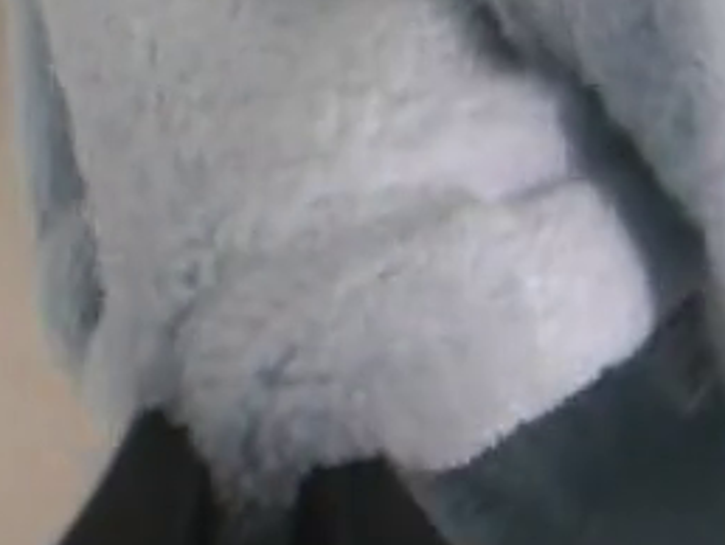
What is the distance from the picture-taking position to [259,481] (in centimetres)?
10.5

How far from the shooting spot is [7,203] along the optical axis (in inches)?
11.92

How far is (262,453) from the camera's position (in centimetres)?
10.5

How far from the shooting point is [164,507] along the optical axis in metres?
0.09

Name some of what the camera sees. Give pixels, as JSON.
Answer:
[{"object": "towel", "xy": [453, 63]}]
